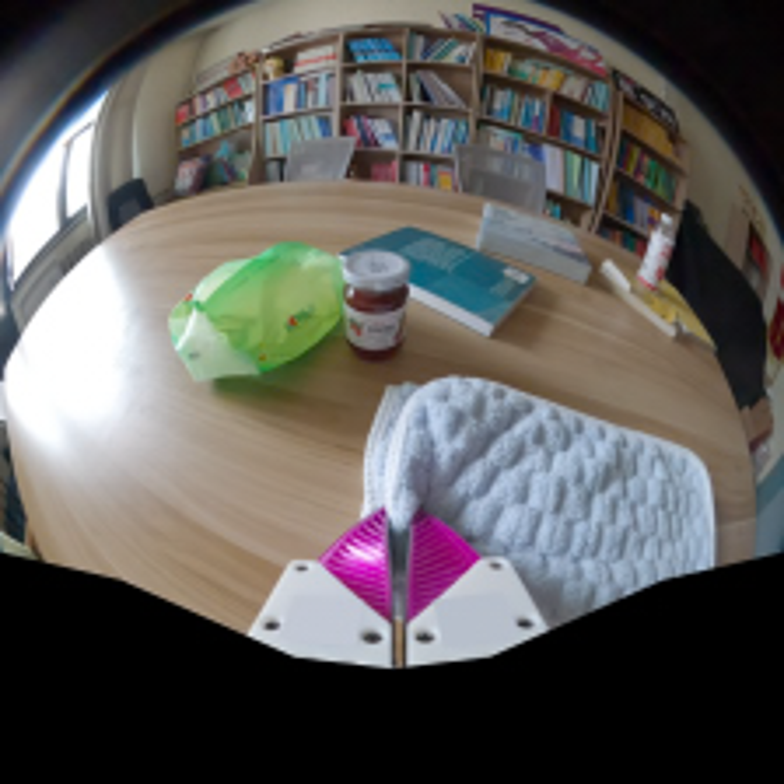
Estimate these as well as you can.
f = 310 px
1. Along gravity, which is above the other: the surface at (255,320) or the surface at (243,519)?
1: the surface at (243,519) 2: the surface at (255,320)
2
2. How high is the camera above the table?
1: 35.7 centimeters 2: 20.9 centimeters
2
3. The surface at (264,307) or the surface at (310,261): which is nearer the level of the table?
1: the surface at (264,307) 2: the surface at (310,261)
1
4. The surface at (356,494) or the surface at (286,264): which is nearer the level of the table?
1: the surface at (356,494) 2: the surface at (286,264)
1
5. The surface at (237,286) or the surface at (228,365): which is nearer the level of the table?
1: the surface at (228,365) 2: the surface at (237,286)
1
